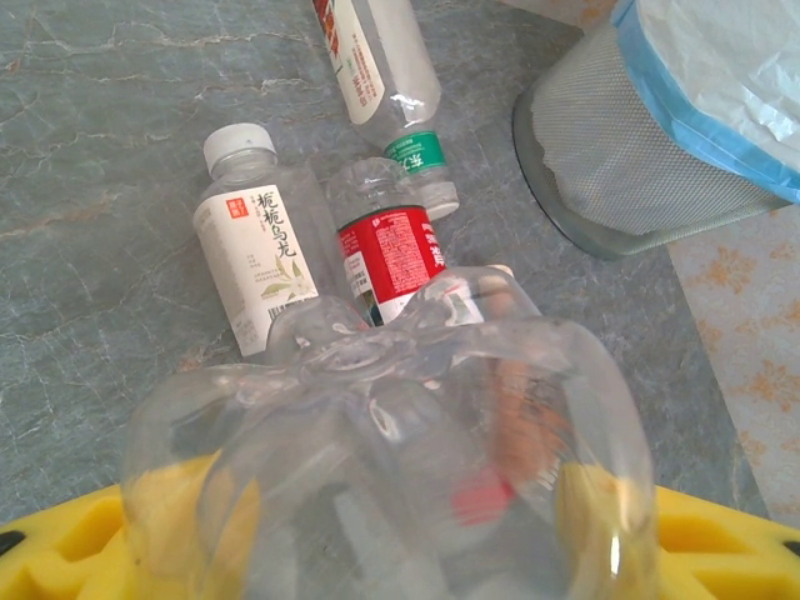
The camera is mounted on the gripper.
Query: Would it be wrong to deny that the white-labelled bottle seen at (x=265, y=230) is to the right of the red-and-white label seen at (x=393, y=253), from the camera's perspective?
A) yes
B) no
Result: B
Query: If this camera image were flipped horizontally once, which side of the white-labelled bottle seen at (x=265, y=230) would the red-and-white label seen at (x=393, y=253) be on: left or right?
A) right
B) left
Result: B
